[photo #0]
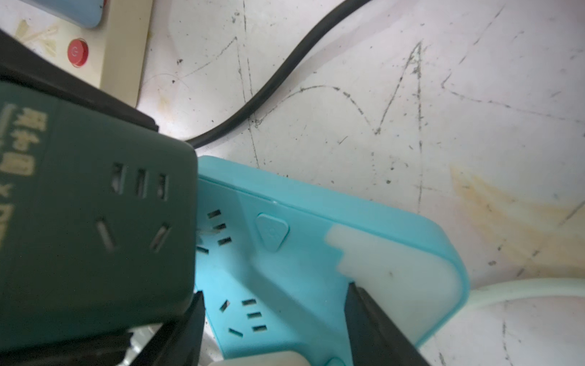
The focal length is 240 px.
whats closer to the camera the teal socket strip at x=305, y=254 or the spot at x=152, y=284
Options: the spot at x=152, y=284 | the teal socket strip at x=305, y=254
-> the spot at x=152, y=284
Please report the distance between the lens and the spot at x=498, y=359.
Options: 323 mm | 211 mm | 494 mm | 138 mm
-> 138 mm
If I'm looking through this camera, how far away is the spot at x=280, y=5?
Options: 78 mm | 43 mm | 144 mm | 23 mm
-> 144 mm
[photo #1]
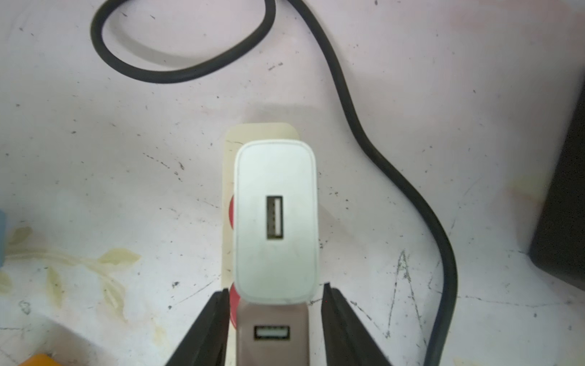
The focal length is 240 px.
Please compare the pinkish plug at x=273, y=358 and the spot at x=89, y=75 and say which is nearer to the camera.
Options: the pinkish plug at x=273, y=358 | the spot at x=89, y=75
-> the pinkish plug at x=273, y=358
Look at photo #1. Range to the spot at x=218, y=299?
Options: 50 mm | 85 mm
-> 85 mm
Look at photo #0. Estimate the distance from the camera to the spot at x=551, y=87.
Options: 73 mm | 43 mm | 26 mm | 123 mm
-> 123 mm
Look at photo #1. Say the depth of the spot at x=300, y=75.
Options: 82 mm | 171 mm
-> 171 mm
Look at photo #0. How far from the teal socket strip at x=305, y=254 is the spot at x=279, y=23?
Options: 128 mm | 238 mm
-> 128 mm
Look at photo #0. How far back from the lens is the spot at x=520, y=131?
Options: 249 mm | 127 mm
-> 127 mm
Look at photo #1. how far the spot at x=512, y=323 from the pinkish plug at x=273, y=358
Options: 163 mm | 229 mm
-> 163 mm
